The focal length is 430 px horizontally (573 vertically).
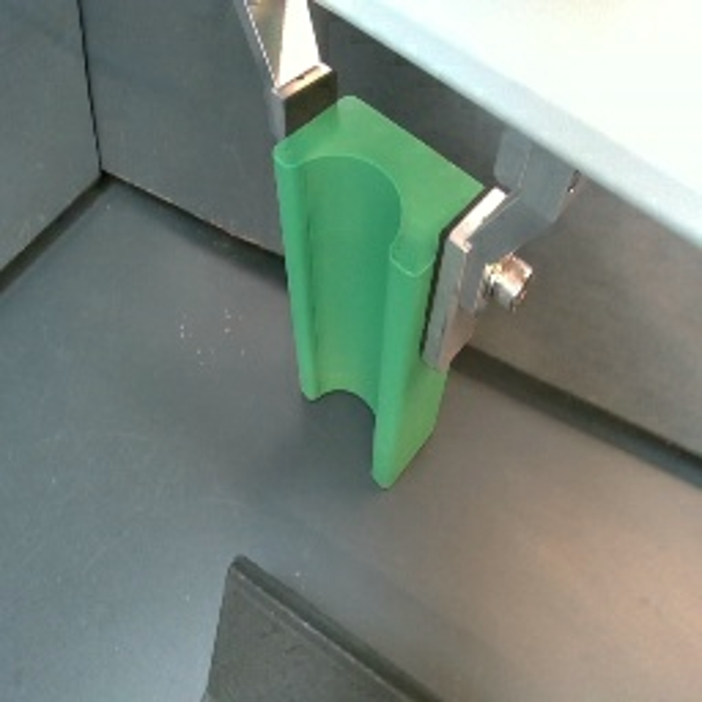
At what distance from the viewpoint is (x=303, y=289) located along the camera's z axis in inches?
6.85

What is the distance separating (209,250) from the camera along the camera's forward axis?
260 mm

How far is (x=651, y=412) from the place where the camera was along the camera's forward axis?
187mm

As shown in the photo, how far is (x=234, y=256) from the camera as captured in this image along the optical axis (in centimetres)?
25.8

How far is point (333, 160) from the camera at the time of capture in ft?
0.47

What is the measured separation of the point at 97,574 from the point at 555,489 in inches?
7.72

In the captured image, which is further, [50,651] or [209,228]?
[209,228]

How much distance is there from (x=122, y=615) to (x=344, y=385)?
0.381 feet

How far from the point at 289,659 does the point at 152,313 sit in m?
0.16

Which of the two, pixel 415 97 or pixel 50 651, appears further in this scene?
pixel 415 97

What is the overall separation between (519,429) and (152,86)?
262 mm

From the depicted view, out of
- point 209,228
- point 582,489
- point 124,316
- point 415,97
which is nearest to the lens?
point 582,489

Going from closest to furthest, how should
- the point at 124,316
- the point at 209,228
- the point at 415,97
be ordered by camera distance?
1. the point at 415,97
2. the point at 124,316
3. the point at 209,228

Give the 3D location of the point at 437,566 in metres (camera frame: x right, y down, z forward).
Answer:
(0.038, 0.065, 0.174)

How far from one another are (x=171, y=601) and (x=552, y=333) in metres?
0.19

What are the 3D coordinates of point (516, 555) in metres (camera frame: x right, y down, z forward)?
(0.071, 0.062, 0.175)

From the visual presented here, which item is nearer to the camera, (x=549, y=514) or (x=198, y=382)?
(x=549, y=514)

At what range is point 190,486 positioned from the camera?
0.19 m

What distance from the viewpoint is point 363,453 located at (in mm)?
198

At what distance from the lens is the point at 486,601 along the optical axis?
16.7 centimetres

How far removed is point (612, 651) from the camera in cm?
15.8

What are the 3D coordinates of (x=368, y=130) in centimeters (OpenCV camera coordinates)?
(0.9, -5.7, 14.6)

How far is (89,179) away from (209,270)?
0.10 meters
